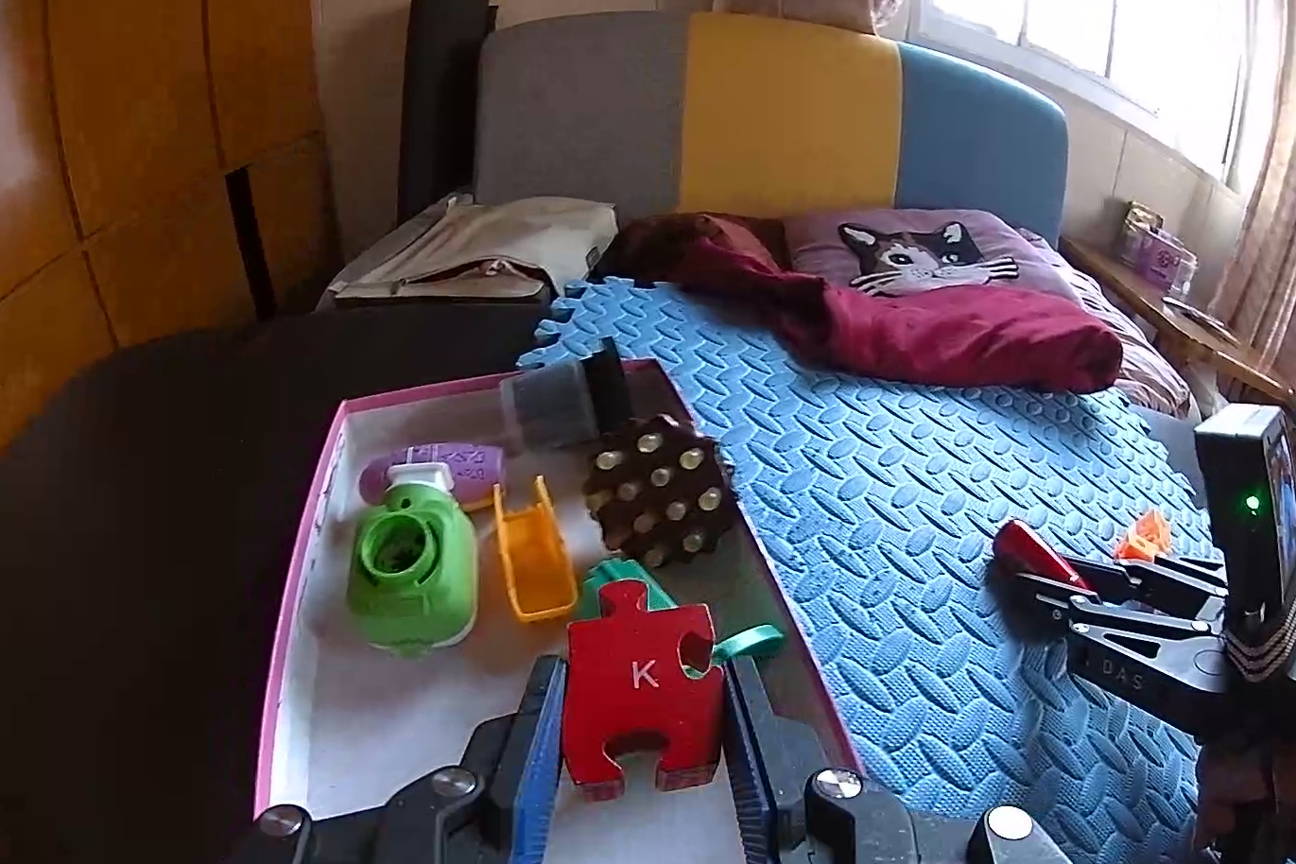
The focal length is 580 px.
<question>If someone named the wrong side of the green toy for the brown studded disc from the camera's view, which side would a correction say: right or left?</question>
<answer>Right.</answer>
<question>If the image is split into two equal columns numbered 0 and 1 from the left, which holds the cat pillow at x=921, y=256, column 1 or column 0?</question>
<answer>Column 1.</answer>
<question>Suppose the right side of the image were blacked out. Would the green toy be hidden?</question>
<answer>No.</answer>
